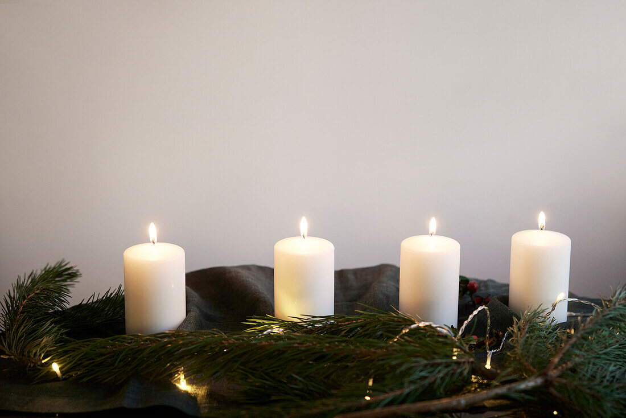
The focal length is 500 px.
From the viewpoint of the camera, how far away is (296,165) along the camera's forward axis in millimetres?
1485

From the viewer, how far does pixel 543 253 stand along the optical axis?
27.7 inches

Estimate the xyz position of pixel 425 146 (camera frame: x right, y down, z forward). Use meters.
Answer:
(0.33, -0.18, 1.47)

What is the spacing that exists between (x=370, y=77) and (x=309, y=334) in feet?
3.35

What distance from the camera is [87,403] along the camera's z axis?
478 mm

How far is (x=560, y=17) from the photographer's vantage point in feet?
4.57

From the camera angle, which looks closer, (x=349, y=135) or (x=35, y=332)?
(x=35, y=332)

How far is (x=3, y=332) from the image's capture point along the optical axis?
624 mm

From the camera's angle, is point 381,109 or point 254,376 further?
point 381,109

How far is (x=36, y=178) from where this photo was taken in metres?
1.48

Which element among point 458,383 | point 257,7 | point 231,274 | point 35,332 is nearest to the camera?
point 458,383

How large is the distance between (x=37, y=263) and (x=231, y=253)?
0.59 metres

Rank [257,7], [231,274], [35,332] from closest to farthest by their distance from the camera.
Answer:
[35,332]
[231,274]
[257,7]

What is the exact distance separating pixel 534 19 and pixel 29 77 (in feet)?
4.64

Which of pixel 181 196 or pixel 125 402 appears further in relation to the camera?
pixel 181 196

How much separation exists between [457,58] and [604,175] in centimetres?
57

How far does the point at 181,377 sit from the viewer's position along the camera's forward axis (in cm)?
53

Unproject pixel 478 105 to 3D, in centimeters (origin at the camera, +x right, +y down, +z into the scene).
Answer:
(48, -30, 144)

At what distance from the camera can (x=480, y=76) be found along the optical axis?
1.42 meters

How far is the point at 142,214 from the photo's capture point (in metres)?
1.52

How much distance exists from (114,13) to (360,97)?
717 mm

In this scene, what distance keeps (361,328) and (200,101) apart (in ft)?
3.48

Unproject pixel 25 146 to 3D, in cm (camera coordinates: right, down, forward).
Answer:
(-83, -18, 145)
